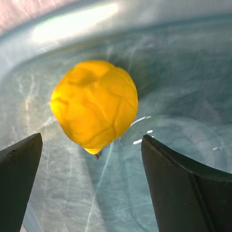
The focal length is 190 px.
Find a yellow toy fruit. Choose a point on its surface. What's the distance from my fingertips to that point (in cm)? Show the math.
Where the fingertips would meet: pixel (90, 138), depth ≈ 14.9 cm
Yellow toy fruit: pixel (94, 108), depth ≈ 12.0 cm
Forward = object depth − fingertip depth = 12.0 − 14.9 = -2.9 cm
Right of the fingertips ≈ 0.4 cm
Down from the fingertips ≈ -2.2 cm
Total distance = √(forward² + right² + down²) = √((-2.9)² + 0.4² + (-2.2)²) = 3.7 cm
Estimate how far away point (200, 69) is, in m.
0.14
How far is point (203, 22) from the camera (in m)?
0.12
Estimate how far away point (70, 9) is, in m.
0.15
